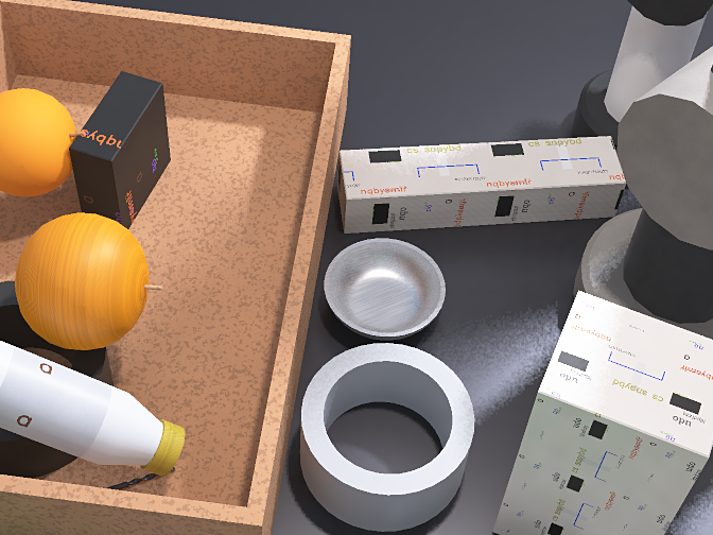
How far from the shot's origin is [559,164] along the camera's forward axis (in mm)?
862

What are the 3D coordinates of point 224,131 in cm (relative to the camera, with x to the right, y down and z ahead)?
(-9.8, -10.1, 91.2)

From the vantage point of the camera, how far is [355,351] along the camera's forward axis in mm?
748

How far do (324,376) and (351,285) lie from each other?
0.360 ft

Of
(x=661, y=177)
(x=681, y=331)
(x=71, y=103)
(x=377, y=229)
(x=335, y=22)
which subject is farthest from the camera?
(x=335, y=22)

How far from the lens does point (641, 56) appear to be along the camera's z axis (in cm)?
84.2

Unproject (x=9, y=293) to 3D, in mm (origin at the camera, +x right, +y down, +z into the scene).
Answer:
(-213, 16, 757)

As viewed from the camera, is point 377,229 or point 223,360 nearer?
point 223,360

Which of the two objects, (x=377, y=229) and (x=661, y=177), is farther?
(x=377, y=229)

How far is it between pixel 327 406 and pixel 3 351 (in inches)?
7.58

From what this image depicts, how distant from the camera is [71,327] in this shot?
68.6 cm

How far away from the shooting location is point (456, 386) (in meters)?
0.737

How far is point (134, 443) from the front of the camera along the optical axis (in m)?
0.684

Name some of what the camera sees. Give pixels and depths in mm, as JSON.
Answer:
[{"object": "bottle", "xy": [64, 409], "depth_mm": 665}, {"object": "box", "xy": [122, 150], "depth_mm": 797}]

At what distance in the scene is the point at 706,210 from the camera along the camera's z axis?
67.9 cm

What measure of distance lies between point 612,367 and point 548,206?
0.877 feet

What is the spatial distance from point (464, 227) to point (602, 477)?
0.276m

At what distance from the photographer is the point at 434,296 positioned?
2.687 feet
